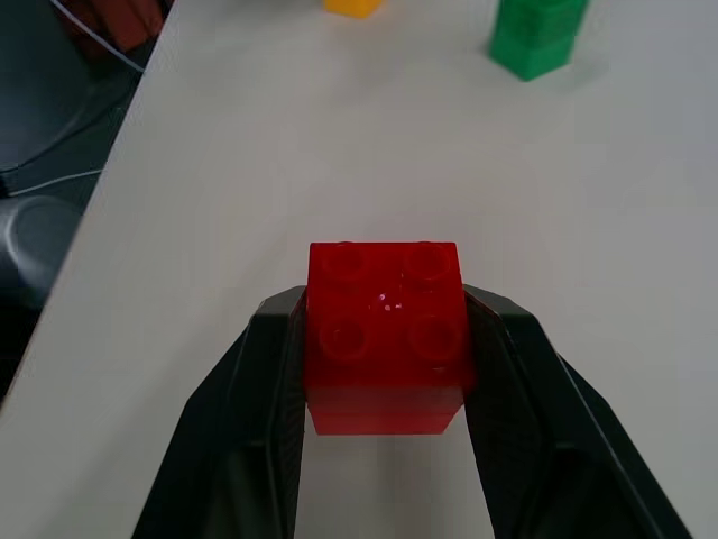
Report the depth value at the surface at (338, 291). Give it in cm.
8.7 centimeters

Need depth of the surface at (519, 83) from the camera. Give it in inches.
9.0 inches

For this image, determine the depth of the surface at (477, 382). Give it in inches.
3.1 inches

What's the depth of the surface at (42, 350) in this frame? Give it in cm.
15.8 centimeters

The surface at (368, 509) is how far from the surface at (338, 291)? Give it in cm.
4.8 centimeters

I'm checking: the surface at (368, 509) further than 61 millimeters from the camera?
yep

